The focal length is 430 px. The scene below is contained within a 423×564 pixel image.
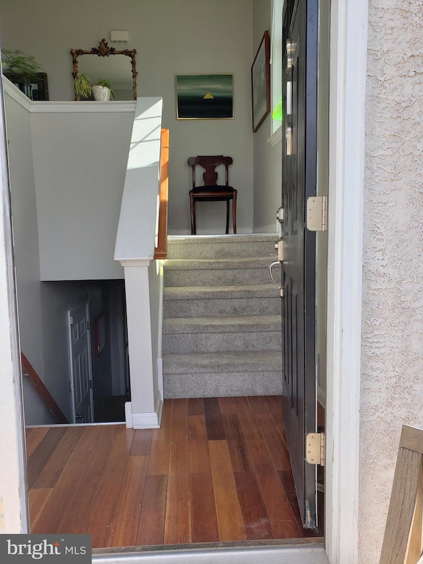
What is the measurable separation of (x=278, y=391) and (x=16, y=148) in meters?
2.60

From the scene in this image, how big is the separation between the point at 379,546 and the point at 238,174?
494cm

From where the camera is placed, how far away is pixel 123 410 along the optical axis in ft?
21.4

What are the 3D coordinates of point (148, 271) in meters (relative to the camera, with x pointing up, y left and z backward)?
(0.06, 0.34, -2.28)

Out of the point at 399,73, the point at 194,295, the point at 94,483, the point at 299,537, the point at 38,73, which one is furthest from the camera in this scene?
the point at 38,73

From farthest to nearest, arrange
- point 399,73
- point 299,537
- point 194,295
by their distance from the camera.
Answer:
point 194,295, point 299,537, point 399,73

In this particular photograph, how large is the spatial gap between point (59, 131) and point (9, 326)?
2.87 metres

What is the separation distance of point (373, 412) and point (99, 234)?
298cm

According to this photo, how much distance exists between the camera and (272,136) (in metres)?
4.13

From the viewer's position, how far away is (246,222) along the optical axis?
5.79 m

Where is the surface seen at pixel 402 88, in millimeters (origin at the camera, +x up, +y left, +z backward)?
(514, -508, -1139)

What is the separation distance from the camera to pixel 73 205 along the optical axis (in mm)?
3678

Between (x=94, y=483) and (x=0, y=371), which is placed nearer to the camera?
(x=0, y=371)

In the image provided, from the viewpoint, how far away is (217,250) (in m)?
3.74

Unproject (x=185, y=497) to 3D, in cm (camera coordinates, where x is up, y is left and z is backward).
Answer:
(-87, 10, -172)

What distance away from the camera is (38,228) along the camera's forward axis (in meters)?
3.65

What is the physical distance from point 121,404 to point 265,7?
19.0 ft

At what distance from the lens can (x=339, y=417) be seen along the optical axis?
1.26 metres

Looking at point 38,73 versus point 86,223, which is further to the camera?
point 38,73

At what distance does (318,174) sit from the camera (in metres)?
1.50

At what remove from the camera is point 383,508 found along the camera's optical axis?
4.07 ft

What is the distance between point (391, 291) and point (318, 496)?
0.82 m

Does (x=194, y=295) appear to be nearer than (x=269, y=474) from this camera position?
No
